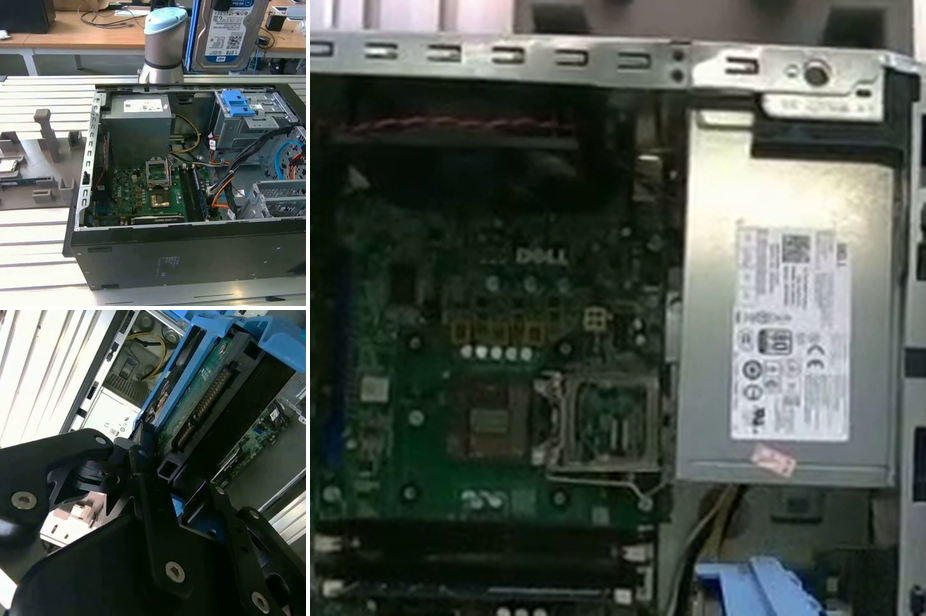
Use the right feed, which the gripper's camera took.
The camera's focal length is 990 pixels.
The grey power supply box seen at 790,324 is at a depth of 35.8 centimeters.
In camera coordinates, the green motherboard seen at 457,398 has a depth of 49.2 centimeters.
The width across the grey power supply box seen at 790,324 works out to 7.8 centimeters.
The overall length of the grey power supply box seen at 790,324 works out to 11.9 centimeters.
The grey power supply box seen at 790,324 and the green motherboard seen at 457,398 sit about 20.7 centimeters from each other.
